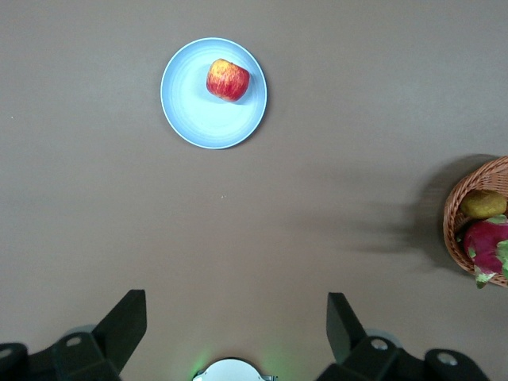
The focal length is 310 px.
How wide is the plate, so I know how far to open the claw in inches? 7.9 inches
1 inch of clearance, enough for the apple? no
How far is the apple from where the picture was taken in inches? 20.5 inches
